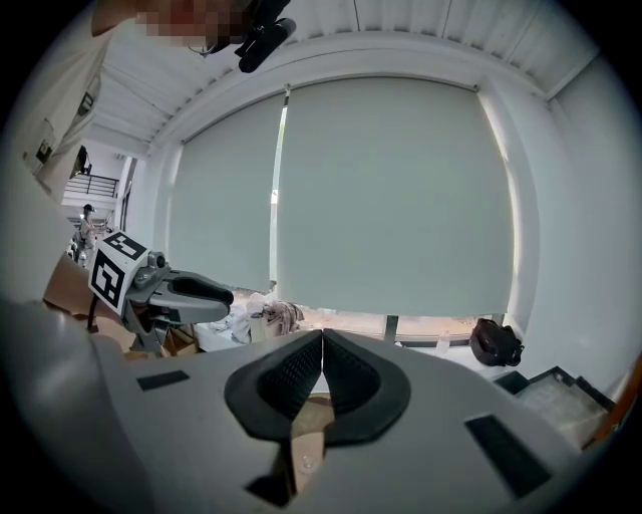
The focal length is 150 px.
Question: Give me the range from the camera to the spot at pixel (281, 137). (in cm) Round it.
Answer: approx. 104 cm

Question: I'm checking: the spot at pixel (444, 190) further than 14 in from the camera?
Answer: yes

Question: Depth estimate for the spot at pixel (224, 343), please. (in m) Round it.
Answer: approx. 0.96 m

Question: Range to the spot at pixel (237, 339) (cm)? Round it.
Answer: approx. 93 cm

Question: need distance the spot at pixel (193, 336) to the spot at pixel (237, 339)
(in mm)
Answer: approx. 668 mm

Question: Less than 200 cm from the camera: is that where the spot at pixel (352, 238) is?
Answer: yes

